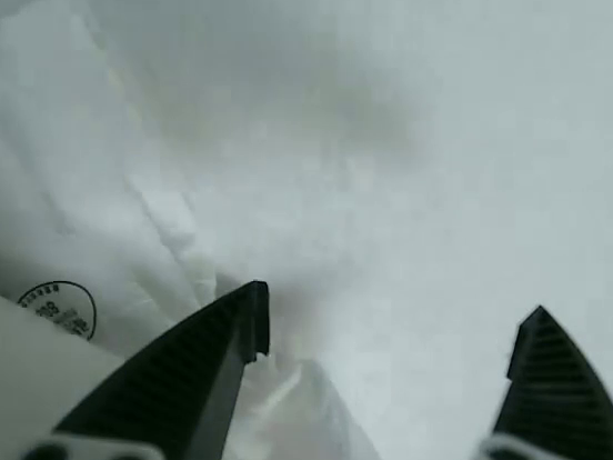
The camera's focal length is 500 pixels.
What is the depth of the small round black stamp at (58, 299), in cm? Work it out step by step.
Physical size ≈ 2.4 cm
Edge pixels: (35, 286), (96, 321)
Size in the image = √((96 − 35)² + (321 − 286)²) = 70 px
Distance = focal length × physical size / size in the image = 500 × 2.4 / 70 = 17.1 cm
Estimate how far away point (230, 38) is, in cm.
14.7
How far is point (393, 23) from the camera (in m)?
0.144
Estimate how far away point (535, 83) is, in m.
0.148
